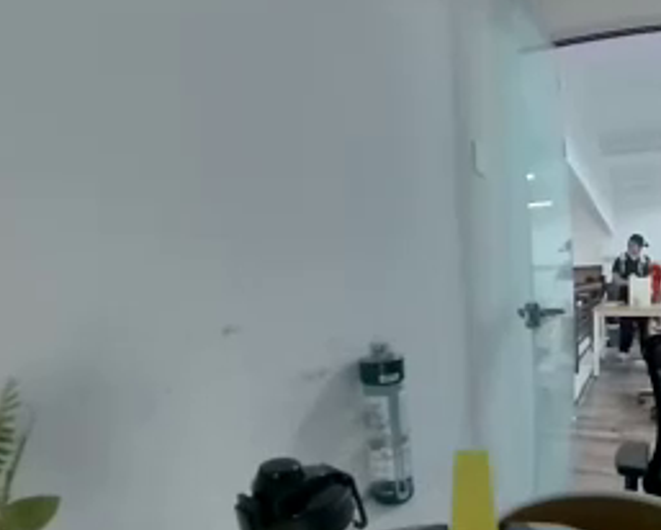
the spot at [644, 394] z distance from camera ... 2.49 meters
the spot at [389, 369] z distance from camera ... 0.55 meters
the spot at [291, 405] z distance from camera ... 0.50 meters
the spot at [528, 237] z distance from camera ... 1.09 meters
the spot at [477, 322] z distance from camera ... 0.92 meters
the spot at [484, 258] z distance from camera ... 0.98 meters
